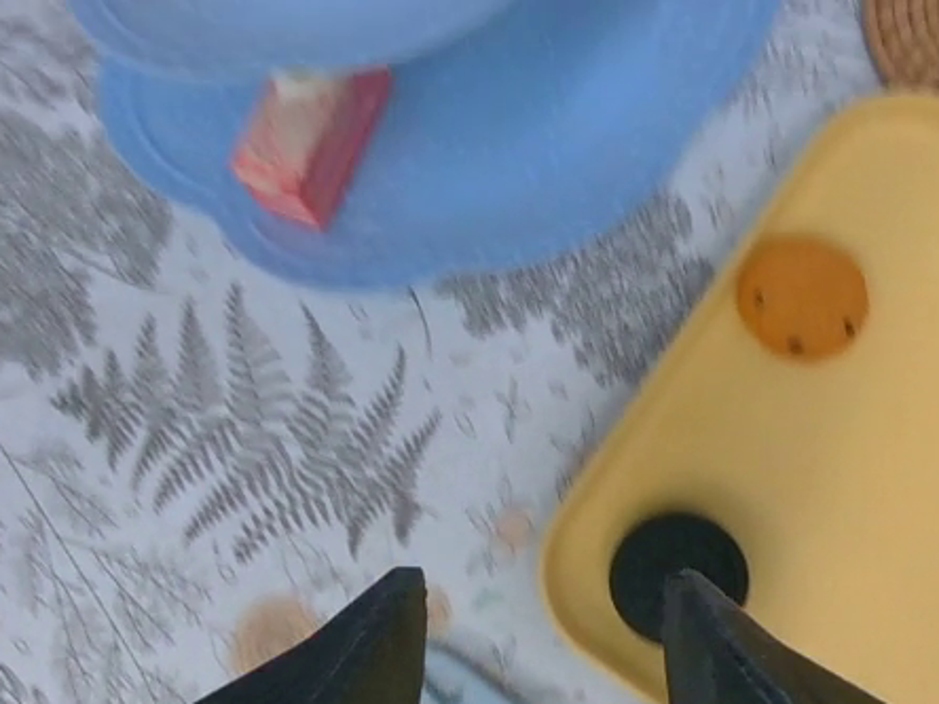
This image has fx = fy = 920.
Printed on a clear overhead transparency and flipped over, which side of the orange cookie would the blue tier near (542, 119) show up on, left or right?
right

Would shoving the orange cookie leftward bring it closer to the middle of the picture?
yes

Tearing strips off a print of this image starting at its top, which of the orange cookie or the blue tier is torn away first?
the blue tier

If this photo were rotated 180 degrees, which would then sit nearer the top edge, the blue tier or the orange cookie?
the orange cookie

